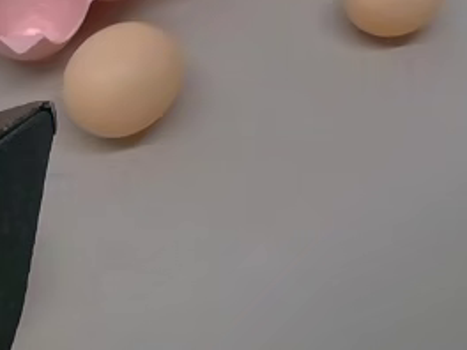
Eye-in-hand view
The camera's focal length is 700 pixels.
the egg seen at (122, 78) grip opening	0.04 meters
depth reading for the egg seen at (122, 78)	0.23 meters
